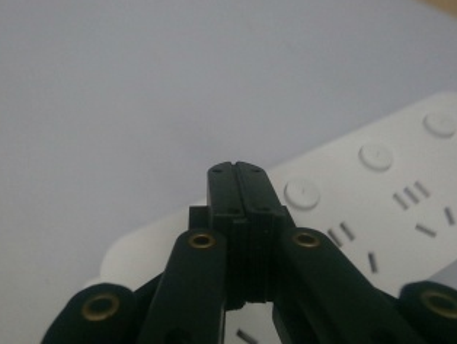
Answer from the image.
Measure how far the round button at column 303, row 193 and the power strip at column 400, row 175 are from each other. Give it in cm.
4.6 cm

How wide does the round button at column 303, row 193 measure in cm?
About 1.4 cm.

